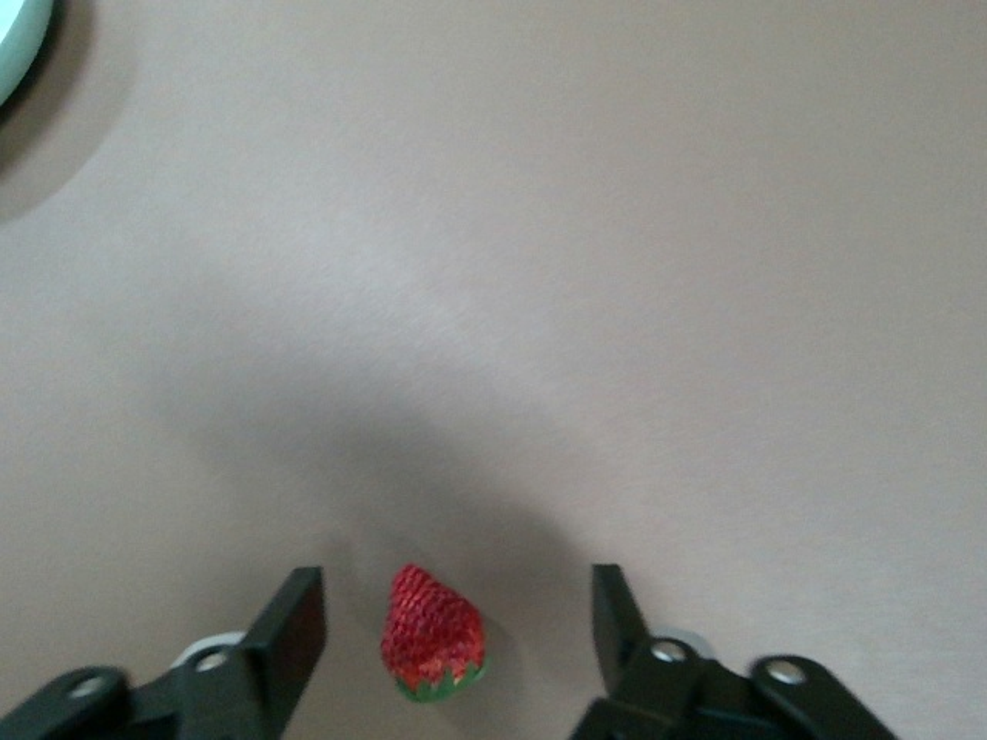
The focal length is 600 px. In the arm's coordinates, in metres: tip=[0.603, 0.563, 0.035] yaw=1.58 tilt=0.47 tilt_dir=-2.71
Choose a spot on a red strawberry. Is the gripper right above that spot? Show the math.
Red strawberry: at (434, 631)
Where the gripper would land: (482, 585)
Error right in the picture ≈ -0.010 m
Error up in the picture ≈ -0.012 m
Picture right, in the arm's axes = (cos(yaw), sin(yaw)) = (cos(1.58), sin(1.58)) = (-0.009, 1.000)
Picture up, in the arm's axes = (-sin(yaw), cos(yaw)) = (-1.000, -0.009)
Move = error right × picture right + error up × picture up = -0.010 × (-0.009, 1.000) + (-0.012) × (-1.000, -0.009) = (0.012, -0.010) m
New position = tip + move = (0.603, 0.563) + (0.012, -0.010) = (0.615, 0.553) m
Distance to move = √(0.012² + (-0.010)²) = 0.016 m
Lined up (within 0.02 m)? 0.016 < 0.02, so yes
